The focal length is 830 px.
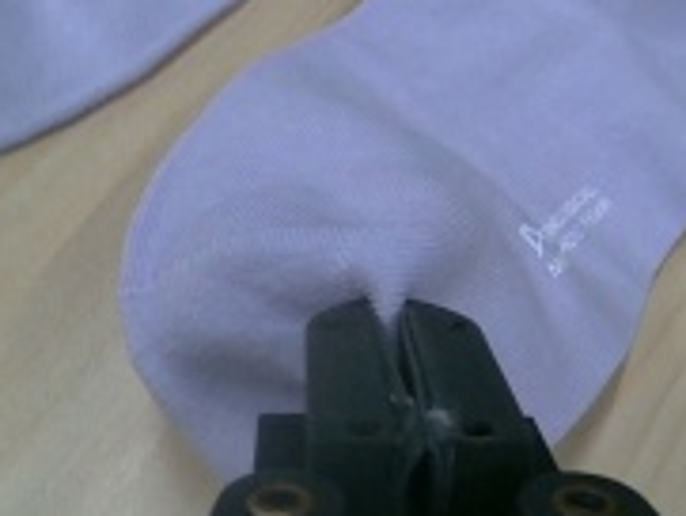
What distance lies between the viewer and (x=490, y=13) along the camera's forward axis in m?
0.190

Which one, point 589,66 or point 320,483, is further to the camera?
point 589,66

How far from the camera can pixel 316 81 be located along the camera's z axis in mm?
159

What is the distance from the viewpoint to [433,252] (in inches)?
4.42

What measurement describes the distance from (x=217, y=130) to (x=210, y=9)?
0.068 m

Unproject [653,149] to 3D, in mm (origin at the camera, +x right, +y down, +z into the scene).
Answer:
(66, -23, 181)

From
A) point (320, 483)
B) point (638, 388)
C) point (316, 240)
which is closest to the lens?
point (320, 483)

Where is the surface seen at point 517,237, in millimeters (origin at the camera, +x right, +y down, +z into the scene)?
(32, -4, 152)

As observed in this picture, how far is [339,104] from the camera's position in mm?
149

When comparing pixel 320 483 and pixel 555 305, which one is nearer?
pixel 320 483

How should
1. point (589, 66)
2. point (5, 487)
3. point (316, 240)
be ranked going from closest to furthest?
point (316, 240) → point (5, 487) → point (589, 66)

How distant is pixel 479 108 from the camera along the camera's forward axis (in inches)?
7.02

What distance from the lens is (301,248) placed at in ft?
0.339

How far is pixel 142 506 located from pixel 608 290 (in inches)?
3.83

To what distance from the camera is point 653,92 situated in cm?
18.6

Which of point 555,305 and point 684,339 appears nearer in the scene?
point 555,305

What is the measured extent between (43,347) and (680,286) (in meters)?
0.129

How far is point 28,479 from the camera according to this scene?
0.444ft

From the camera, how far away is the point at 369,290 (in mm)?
103

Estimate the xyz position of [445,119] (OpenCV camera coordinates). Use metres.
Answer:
(0.021, -0.028, 0.174)

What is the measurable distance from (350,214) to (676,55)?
119 millimetres

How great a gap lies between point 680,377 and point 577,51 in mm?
75
